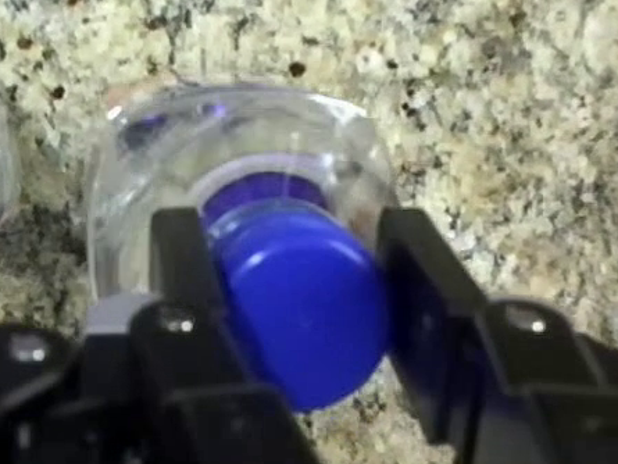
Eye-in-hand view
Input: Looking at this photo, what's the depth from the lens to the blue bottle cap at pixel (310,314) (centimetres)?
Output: ~15.9 centimetres
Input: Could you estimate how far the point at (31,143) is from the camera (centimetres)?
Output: ~33.6 centimetres
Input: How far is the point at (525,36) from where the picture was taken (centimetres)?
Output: ~36.2 centimetres
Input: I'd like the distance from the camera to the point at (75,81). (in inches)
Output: ~13.2 inches
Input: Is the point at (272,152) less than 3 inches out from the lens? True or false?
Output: false
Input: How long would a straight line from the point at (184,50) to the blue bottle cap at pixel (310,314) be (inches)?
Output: ~7.9 inches
